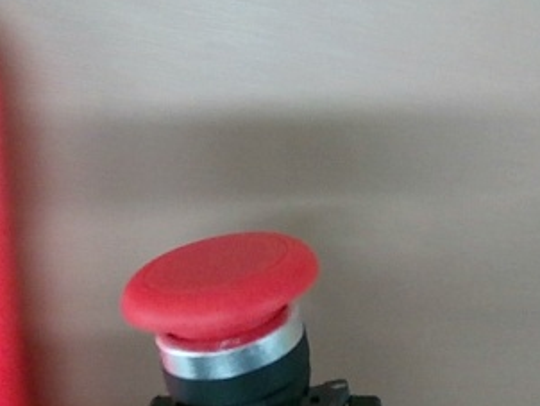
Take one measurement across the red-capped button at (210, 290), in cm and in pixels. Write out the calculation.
Actual size ≈ 3.9 cm
Edge pixels: (125, 319), (315, 256)
Size in the image = √((315 − 125)² + (319 − 256)²) = 200 px
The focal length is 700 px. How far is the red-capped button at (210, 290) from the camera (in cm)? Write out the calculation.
Distance = focal length × actual size ÷ size in the image = 700 × 3.9 ÷ 200 = 13.7 cm
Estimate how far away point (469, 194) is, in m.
0.236
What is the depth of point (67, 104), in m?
0.222
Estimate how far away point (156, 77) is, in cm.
22.3
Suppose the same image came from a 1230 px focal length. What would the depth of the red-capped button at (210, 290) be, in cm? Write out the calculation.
Distance = focal length × actual size ÷ size in the image = 1230 × 3.9 ÷ 200 = 24.0 cm
